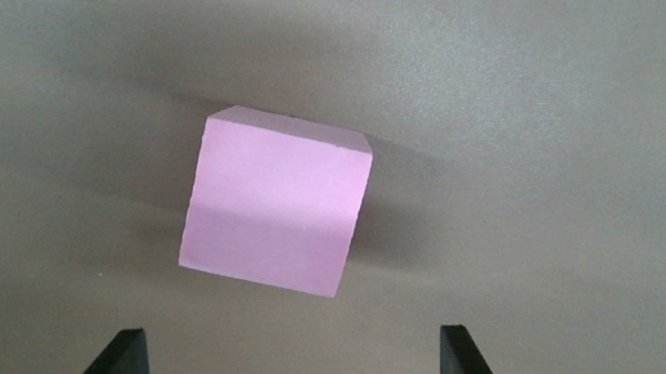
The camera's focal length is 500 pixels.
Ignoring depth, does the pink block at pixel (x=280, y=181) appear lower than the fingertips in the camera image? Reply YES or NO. NO
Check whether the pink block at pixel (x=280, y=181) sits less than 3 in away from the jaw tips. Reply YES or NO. YES
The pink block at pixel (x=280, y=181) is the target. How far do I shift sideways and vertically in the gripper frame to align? 0.3 in left; 1.8 in up
